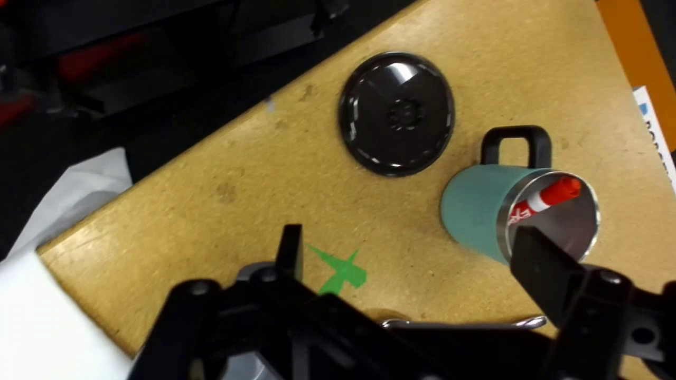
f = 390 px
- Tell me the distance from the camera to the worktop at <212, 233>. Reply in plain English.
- Roughly 36.7 centimeters.
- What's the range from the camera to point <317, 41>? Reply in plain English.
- Looks like 107.2 centimeters.
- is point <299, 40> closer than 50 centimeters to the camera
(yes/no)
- No
